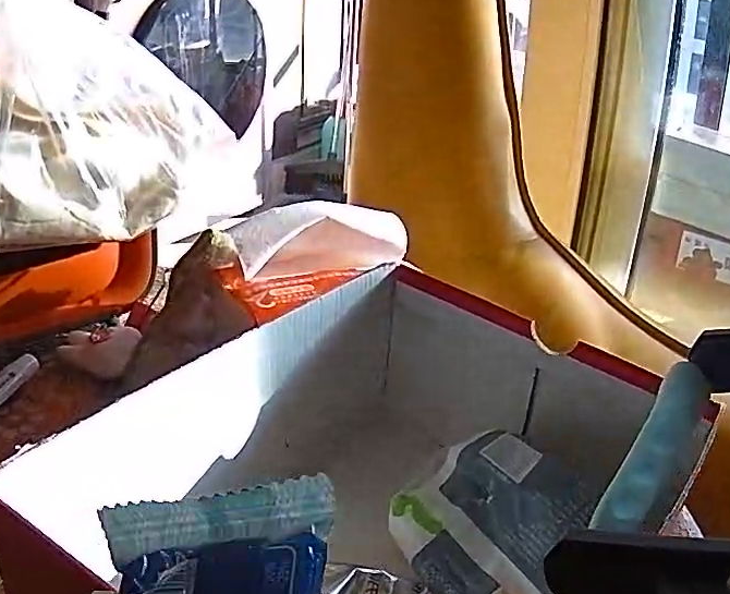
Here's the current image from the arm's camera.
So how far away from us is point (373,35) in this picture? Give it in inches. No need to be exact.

Point (373,35) sits about 28 inches away.

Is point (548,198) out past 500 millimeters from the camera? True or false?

true

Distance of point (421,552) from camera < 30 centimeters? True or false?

false

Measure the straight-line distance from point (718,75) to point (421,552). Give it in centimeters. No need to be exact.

The distance is about 221 centimeters.

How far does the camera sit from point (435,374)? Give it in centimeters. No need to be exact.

Somewhere near 49 centimeters.

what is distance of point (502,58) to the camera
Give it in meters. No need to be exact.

Point (502,58) sits about 0.72 meters away.

